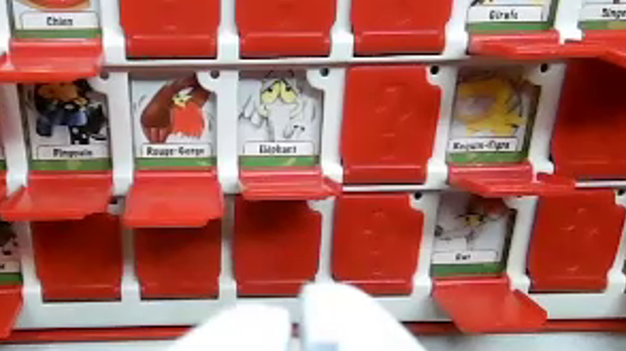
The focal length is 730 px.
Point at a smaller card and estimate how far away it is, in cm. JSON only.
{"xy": [473, 228], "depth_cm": 24.7}
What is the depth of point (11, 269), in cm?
24.7
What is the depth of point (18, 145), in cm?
22.6
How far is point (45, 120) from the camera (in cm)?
22.4
